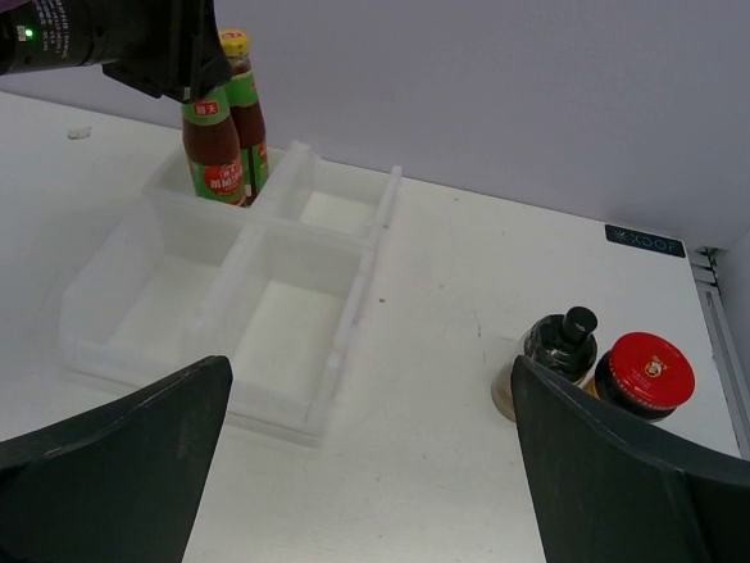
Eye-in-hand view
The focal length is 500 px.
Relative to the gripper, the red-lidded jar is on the right.
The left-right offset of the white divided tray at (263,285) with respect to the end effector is thirteen centimetres left.
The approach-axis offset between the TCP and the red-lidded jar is twelve centimetres.
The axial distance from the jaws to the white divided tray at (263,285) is twenty-eight centimetres.
